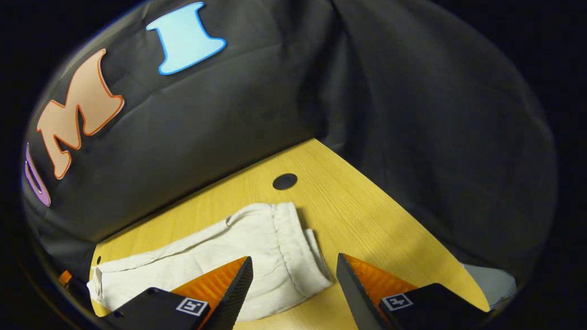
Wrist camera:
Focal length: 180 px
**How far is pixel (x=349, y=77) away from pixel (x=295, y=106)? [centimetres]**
Approx. 19.5 cm.

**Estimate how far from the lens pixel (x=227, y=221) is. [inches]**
Approx. 11.0 in.

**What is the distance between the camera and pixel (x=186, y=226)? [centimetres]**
Approx. 34.0 cm.

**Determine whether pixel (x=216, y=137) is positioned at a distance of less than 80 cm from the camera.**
Yes.

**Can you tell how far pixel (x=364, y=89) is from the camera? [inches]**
Approx. 18.7 in.

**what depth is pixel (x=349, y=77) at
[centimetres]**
Approx. 44.8 cm.

